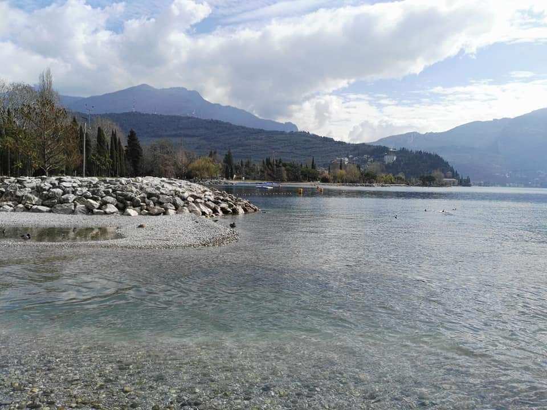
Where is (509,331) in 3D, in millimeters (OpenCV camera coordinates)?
(5150, 2771, 8750)

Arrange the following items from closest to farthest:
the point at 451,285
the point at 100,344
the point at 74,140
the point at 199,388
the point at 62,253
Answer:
the point at 199,388 → the point at 100,344 → the point at 451,285 → the point at 62,253 → the point at 74,140

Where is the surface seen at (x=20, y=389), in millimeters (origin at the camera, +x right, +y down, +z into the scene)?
(-3690, 2685, 5832)

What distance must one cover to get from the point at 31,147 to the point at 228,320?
49600 millimetres

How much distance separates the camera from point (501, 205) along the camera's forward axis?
230 ft

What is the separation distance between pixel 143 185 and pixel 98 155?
1687 inches

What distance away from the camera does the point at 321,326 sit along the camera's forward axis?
888 cm

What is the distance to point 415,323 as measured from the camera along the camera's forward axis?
919cm

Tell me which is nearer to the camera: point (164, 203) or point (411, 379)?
point (411, 379)

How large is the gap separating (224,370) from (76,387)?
7.31ft

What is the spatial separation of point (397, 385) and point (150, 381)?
12.8 ft

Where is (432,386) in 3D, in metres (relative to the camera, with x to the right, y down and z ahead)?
(2.53, 2.89, 6.36)

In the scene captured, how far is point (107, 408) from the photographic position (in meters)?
5.42

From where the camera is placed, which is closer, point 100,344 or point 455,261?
point 100,344

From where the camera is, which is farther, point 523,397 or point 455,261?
point 455,261

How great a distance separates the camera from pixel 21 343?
7469 millimetres

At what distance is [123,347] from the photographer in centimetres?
743

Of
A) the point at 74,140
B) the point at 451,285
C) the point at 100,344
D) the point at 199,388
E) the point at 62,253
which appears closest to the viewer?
the point at 199,388

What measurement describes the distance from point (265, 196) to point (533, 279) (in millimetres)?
62283

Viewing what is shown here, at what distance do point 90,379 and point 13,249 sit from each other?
12678 mm

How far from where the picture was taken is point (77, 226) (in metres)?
23.6

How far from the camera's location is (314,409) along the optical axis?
5605 mm

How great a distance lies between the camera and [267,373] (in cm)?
663
